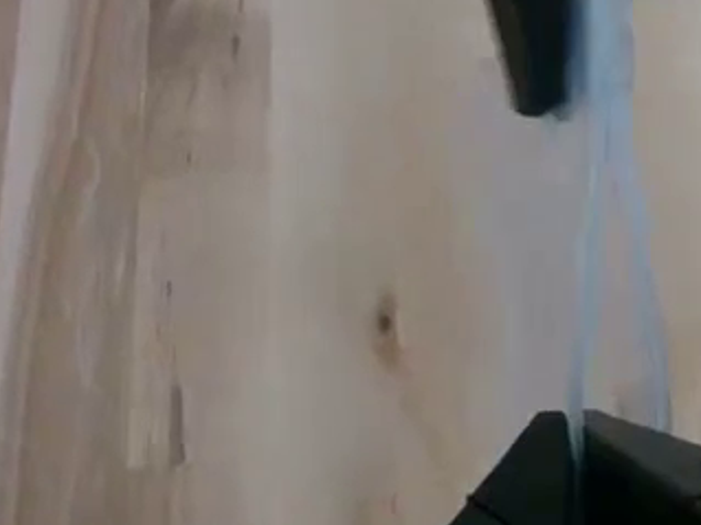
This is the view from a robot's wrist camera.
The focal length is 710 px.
Find which of the point at [451, 69] and the point at [434, 484] lies farther from the camera. Format: JSON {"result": "point at [451, 69]"}
Estimate, in the real 3D scene, the distance from the point at [664, 168] to the point at [451, 69]. [mm] Format: JSON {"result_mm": 93}
In terms of distance to the camera, which is greater: the point at [392, 71] or the point at [385, 519]? Format: JSON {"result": "point at [392, 71]"}
Taking 200 millimetres as the threshold, is the point at [194, 438] beyond it from the camera? Format: JSON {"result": true}
In this image, is the point at [664, 168] over 100 millimetres away from the camera? Format: JSON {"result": true}
